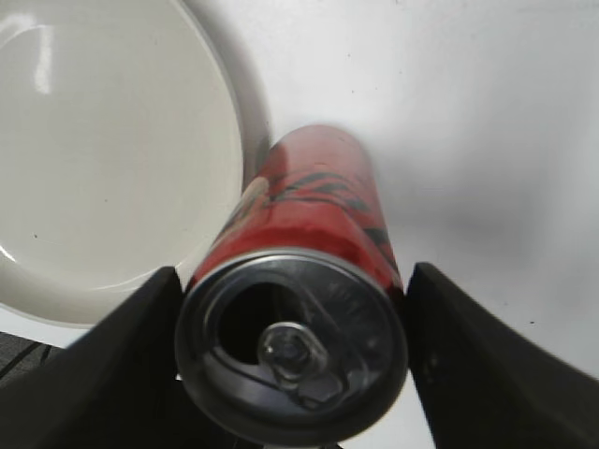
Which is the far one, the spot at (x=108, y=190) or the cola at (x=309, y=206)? spot at (x=108, y=190)
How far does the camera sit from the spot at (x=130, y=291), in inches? 10.5
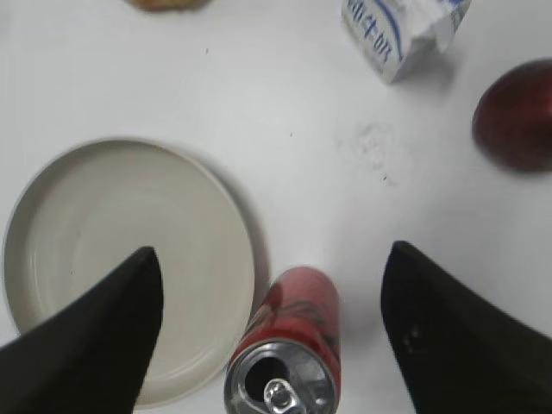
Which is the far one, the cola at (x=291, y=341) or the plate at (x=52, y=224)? plate
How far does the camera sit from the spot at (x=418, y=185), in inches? 12.5
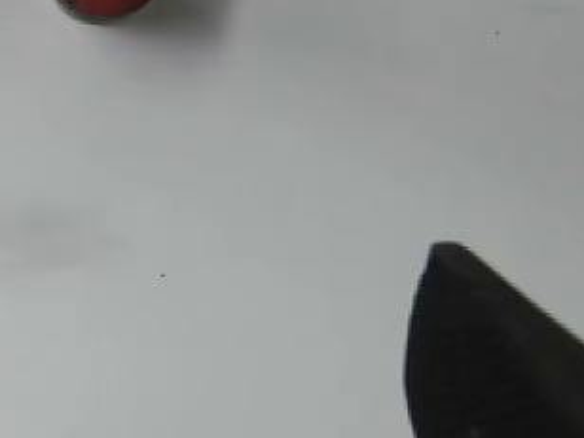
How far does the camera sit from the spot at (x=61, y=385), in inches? 13.3
